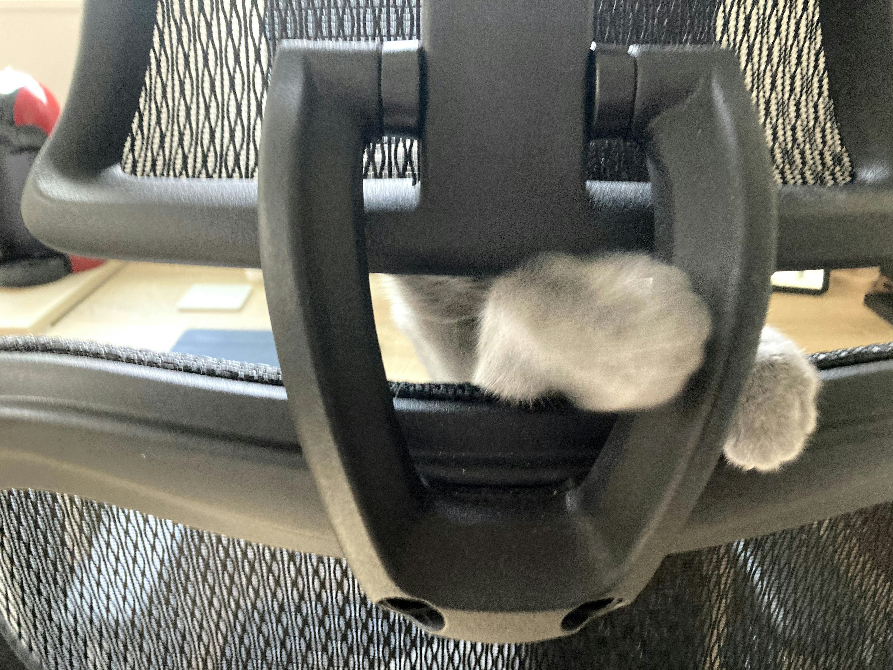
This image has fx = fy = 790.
What's the depth of the white paper on floor in this frame? Answer in a sentence. The white paper on floor appears at a camera distance of 74.5 centimeters.
